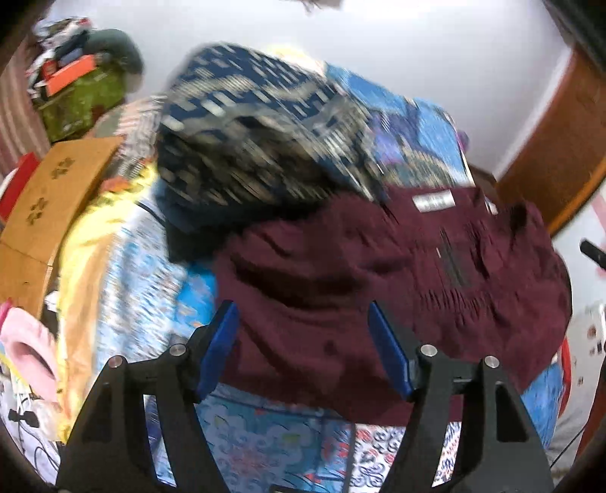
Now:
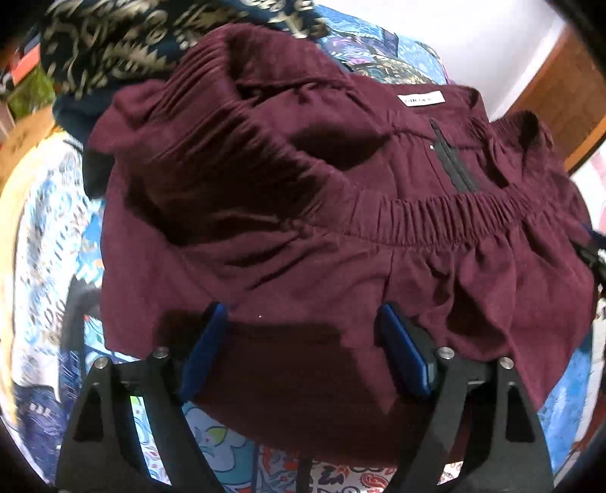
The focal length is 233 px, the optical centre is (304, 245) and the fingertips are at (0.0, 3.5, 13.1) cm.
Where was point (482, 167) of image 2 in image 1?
[473, 260]
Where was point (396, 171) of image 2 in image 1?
[414, 274]
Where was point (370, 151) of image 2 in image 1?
[399, 265]
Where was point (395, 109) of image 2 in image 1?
[416, 225]
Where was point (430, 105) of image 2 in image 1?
[443, 209]
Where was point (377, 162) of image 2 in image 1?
[402, 269]
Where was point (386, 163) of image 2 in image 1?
[407, 269]
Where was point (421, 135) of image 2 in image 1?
[432, 245]
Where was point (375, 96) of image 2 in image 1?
[403, 215]
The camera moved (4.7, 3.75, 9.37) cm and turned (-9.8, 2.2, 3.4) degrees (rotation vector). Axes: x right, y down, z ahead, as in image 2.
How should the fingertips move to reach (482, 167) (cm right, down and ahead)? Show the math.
Match in image 1: (473, 260)
Lens distortion: too large to triangulate
Estimated depth ~ 16.0 cm
Right of the camera ~ 16.5 cm
Down from the camera ~ -7.2 cm
From the fingertips = (right, down, depth) - fingertips = (16.5, -7.2, 16.0) - (0.0, 3.5, 13.1) = (16.5, -10.7, 2.9) cm
Would closing now pinch that exact spot? no
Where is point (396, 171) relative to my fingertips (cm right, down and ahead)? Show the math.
Match in image 1: (414, 274)
Lens distortion: too large to triangulate
Estimated depth ~ 14.1 cm
Right of the camera ~ 6.2 cm
Down from the camera ~ -4.9 cm
From the fingertips = (right, down, depth) - fingertips = (6.2, -4.9, 14.1) - (0.0, 3.5, 13.1) = (6.2, -8.4, 1.0) cm
Would closing now pinch that exact spot? no
